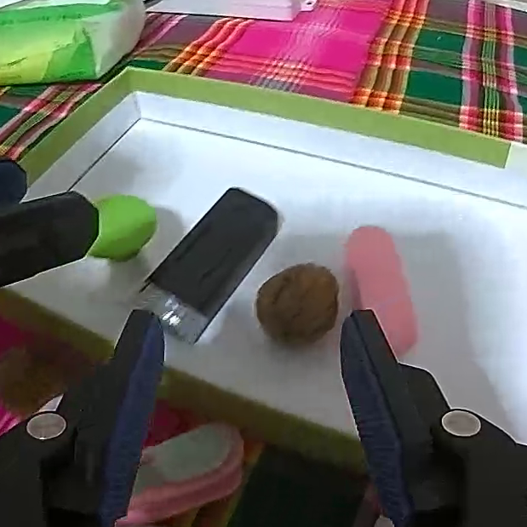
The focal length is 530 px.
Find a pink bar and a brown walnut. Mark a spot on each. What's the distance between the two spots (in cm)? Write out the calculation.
Pink bar: at (383, 287), depth ~ 17.6 cm
Brown walnut: at (298, 304), depth ~ 17.6 cm
Offset in the image plane ~ 3.0 cm
Depth offset = 17.6 - 17.6 = 0.0 cm
Distance = sqrt(offset in the image plane**2 + depth offset**2) = sqrt(3.0**2 + 0.0**2) = 3.0 cm
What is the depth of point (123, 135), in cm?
29.3
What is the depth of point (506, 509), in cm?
5.6
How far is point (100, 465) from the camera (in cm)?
7.1
